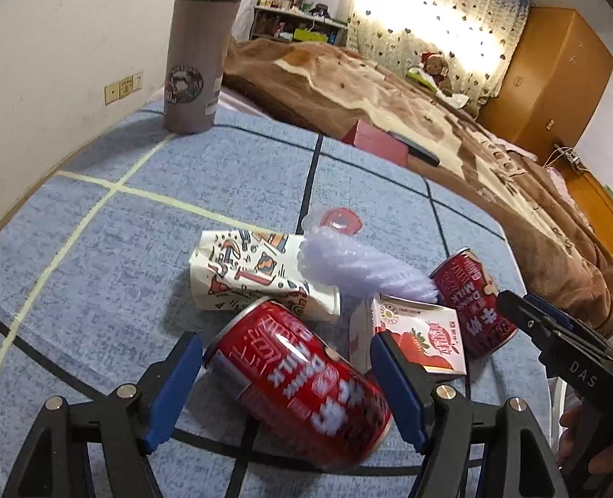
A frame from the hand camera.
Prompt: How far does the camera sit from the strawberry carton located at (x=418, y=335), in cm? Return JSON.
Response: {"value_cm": 15.5}

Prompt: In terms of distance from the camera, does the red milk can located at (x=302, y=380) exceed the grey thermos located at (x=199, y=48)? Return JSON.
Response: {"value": false}

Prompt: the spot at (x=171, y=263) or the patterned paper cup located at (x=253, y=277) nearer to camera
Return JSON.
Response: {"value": "patterned paper cup located at (x=253, y=277)"}

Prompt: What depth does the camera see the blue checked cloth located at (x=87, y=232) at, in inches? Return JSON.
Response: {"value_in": 6.3}

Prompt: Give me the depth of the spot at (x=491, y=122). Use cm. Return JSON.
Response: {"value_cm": 181.5}

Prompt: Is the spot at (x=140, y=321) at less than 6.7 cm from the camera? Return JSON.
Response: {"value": false}

